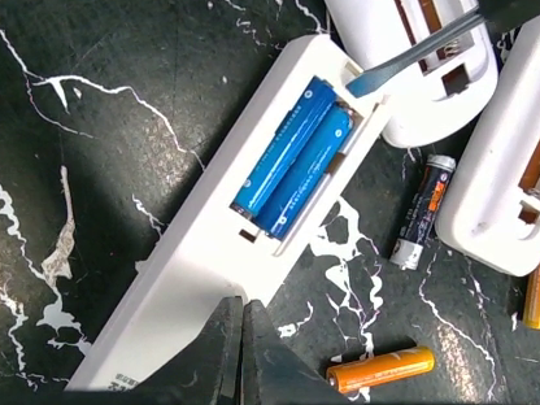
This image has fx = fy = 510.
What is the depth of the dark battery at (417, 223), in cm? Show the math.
Actual span ≈ 4.3 cm
Opposite edges: (401, 267), (444, 155)
Apparent span = √((444 − 401)² + (267 − 155)²) = 120 px
Distance = focal length × actual span ÷ apparent span = 510 × 4.3 ÷ 120 = 18.3 cm
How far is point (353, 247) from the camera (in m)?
0.18
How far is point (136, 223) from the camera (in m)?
0.16
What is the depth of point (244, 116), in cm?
14.8
